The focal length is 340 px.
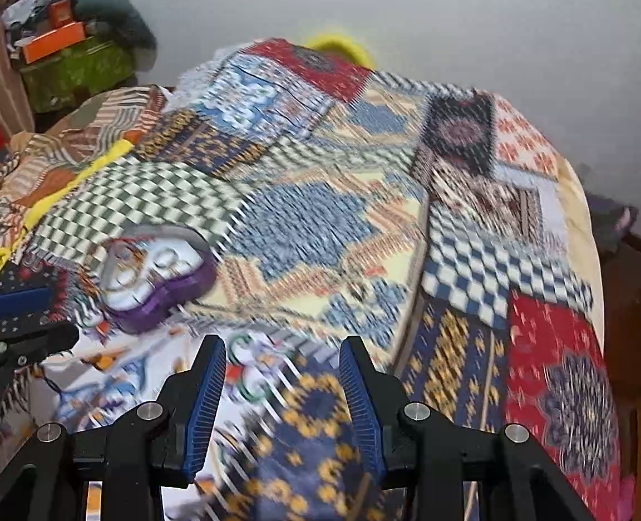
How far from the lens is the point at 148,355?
212mm

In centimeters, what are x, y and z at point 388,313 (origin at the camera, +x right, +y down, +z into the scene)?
(4.8, 3.6, 23.5)

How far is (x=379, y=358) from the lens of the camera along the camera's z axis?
0.215m

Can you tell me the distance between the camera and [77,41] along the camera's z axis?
0.958 metres

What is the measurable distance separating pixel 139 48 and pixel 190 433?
6.154 feet

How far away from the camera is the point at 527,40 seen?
94.1cm

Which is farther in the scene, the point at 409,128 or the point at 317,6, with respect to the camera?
the point at 317,6

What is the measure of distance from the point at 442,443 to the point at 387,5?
141.1cm

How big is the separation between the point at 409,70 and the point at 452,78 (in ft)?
0.594

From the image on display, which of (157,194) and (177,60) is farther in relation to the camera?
(177,60)

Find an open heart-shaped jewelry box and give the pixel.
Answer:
(156, 278)

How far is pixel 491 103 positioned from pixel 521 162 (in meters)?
0.173

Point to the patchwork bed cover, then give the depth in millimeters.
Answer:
(317, 206), 328 millimeters

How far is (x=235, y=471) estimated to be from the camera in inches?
6.08

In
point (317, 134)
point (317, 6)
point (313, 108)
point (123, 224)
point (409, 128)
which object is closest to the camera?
point (123, 224)

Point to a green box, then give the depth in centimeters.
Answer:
(78, 65), 104.1 centimeters

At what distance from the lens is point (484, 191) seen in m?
0.491

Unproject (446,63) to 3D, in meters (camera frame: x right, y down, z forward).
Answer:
(0.523, -0.769, 1.139)

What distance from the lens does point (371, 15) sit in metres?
1.074

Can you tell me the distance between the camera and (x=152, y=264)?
0.267 m
